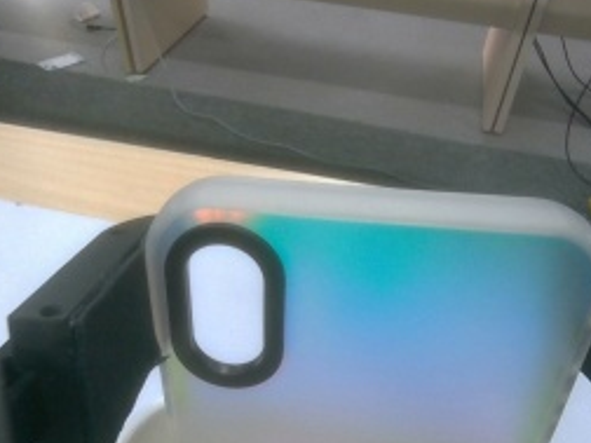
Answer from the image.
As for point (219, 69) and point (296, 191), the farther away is point (219, 69).
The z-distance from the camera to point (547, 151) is 1.52 m.
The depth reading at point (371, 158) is 1.47 m.
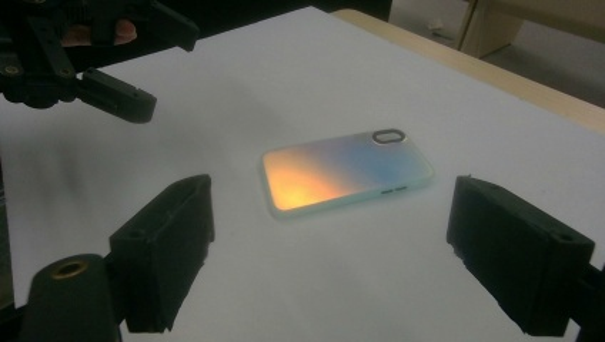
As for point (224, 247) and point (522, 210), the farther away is point (224, 247).
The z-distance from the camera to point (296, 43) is 0.47 m.
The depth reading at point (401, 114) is 0.35 m.
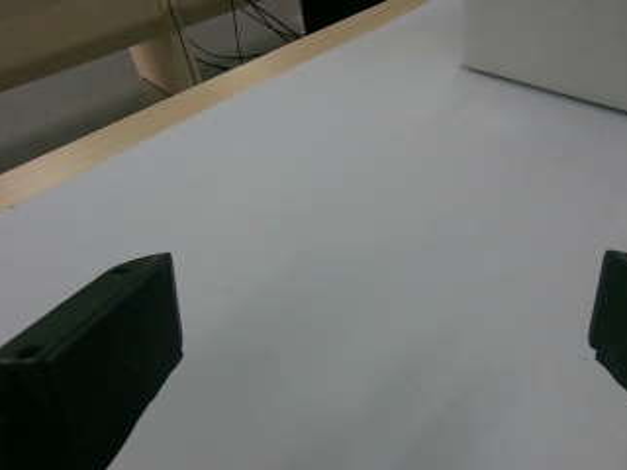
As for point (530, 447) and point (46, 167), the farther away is point (46, 167).
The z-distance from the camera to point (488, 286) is 0.23 m.
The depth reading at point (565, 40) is 0.32 m.
